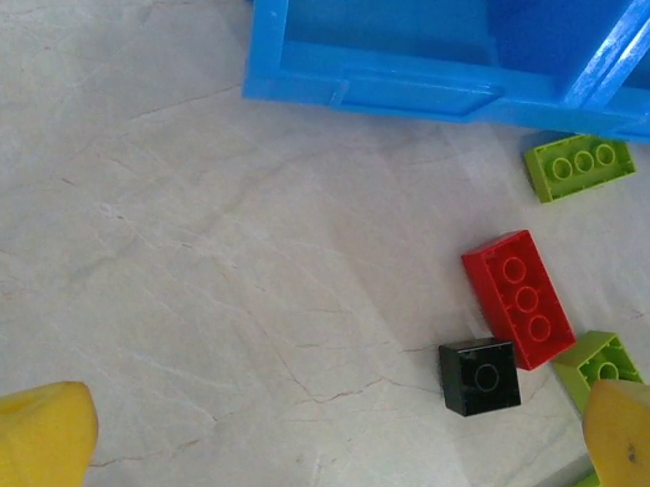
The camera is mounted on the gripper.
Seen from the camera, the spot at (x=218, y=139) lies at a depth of 23.5 centimetres.
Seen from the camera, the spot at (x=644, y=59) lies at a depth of 30.1 centimetres.
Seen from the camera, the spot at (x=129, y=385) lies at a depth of 21.7 centimetres.
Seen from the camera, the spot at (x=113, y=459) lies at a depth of 21.4 centimetres.
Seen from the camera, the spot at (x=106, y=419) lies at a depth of 21.4 centimetres.
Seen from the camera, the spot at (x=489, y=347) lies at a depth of 23.4 centimetres.
